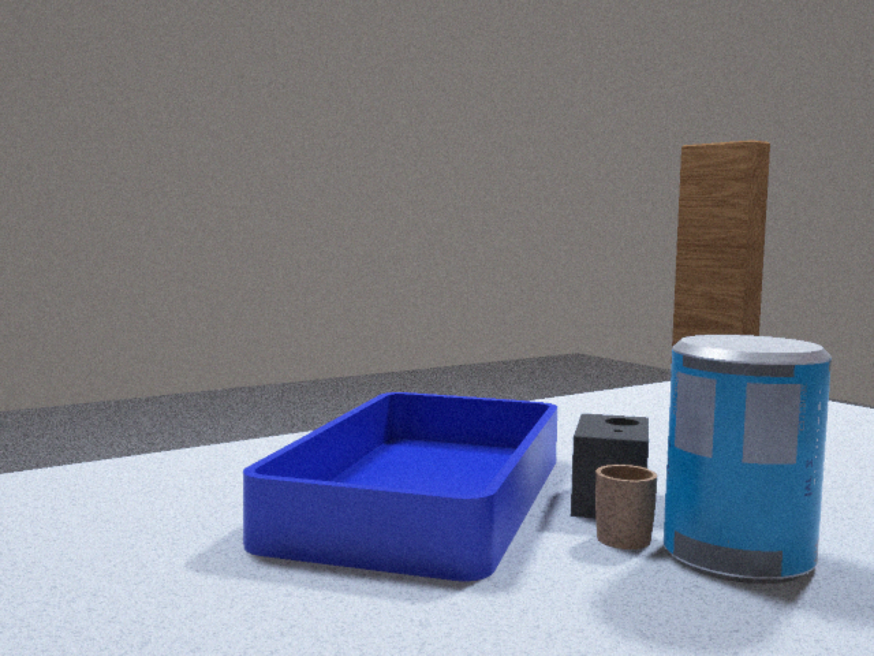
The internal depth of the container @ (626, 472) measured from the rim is 3.5cm.
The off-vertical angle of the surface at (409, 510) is 0 degrees.
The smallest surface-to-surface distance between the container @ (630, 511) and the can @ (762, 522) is 0.5cm.
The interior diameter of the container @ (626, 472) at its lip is 2.7cm.
